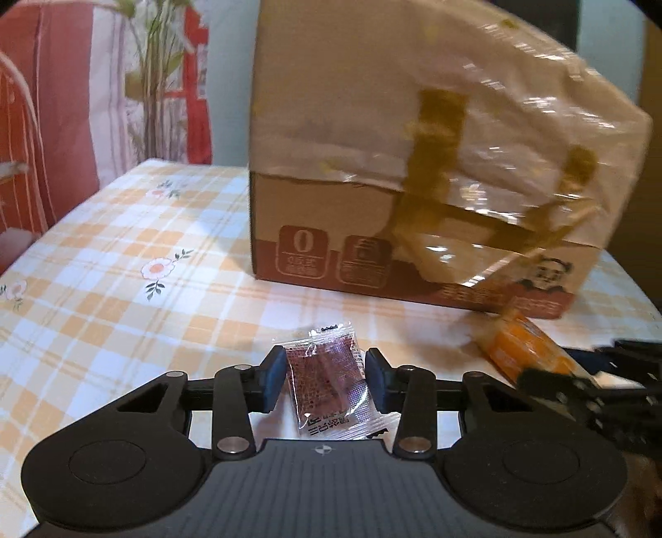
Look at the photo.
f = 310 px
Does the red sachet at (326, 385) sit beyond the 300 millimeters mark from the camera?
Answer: No
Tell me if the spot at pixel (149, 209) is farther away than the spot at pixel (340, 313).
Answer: Yes
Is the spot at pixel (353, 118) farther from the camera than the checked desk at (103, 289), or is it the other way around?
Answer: checked desk at (103, 289)
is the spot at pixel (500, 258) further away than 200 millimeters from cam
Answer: No
